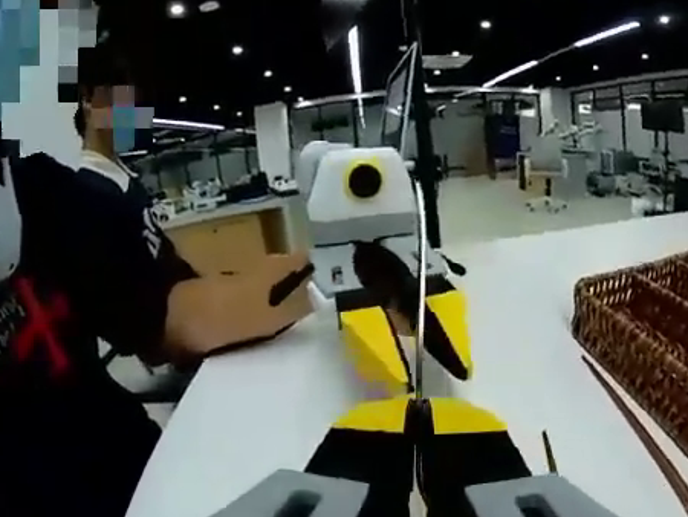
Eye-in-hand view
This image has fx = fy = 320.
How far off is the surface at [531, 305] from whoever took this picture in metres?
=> The camera is 0.32 metres from the surface at [531, 305].
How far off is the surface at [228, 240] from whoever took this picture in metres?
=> The camera is 1.96 metres from the surface at [228, 240].
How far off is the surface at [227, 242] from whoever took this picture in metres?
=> The camera is 1.96 metres from the surface at [227, 242].
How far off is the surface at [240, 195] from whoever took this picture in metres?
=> The camera is 2.23 metres from the surface at [240, 195].
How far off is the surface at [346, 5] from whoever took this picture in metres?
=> The camera is 0.65 metres from the surface at [346, 5].
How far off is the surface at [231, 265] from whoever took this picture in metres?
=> The camera is 2.01 metres from the surface at [231, 265].
